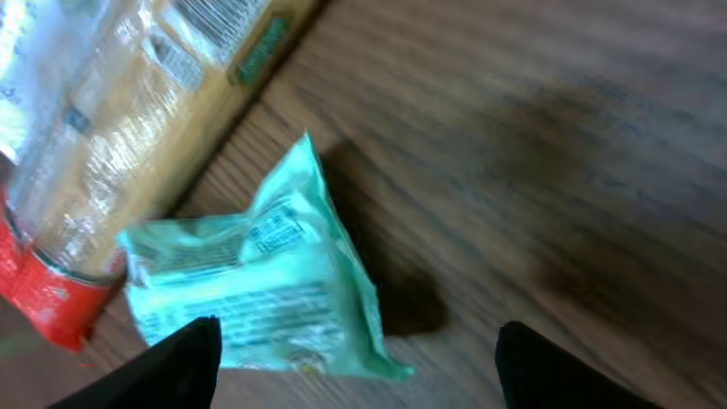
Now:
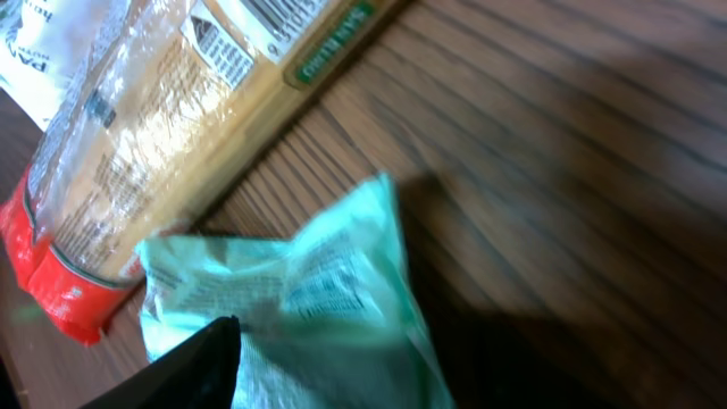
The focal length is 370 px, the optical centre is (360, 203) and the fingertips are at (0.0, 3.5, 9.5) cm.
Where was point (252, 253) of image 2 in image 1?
[218, 224]
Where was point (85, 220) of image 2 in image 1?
[66, 221]
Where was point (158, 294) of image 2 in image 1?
[143, 265]
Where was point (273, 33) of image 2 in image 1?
[215, 42]
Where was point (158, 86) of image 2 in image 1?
[125, 93]
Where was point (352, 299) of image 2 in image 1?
[293, 225]
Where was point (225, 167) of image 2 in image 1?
[188, 158]
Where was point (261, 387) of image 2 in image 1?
[235, 313]
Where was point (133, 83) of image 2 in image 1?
[103, 93]
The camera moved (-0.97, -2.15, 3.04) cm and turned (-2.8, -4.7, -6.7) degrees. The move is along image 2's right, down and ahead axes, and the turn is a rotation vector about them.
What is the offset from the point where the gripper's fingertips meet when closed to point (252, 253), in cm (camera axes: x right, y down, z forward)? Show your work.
In image 1: (218, 224)
Lens distortion: small
Without the rotation = (218, 224) rotated by (2.8, 4.7, 6.7) degrees = (251, 191)
Shift in y = 191 - 253 = -62 px
Pixels from centre = 191 - 203 = -12 px
Depth = (focal length × move down - pixels from centre × move ahead) / shift = (370 × (-2.15) - (-12) × 3.04) / (-62) = (-795.5 - (-36.48)) / (-62) = -759.02 / (-62) = 12.2 cm
Right of the camera = (x - centre x) × depth / focal length = (252 - 360) × 12.2 / 370 = -3.6 cm
Down from the camera = (y - centre y) × depth / focal length = (253 - 203) × 12.2 / 370 = 1.6 cm
Offset = (right, down, depth) - fingertips = (-3.6, 1.6, 12.2) - (0.0, 3.5, 9.5) = (-3.6, -1.9, 2.7) cm
Would closing now pinch that exact spot? no
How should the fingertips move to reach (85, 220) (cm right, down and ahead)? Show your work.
In image 1: (66, 221)
Lens distortion: small
Without the rotation = (66, 221) rotated by (2.8, 4.7, 6.7) degrees = (113, 172)
Shift in y = 172 - 220 = -48 px
Pixels from centre = 172 - 203 = -31 px
Depth = (focal length × move down - pixels from centre × move ahead) / shift = (370 × (-2.15) - (-31) × 3.04) / (-48) = (-795.5 - (-94.24)) / (-48) = -701.26 / (-48) = 14.6 cm
Right of the camera ≈ -11.0 cm
Down from the camera ≈ 0.7 cm
Offset = (right, down, depth) - fingertips = (-11.0, 0.7, 14.6) - (0.0, 3.5, 9.5) = (-11.0, -2.8, 5.1) cm
Would closing now pinch that exact spot? no
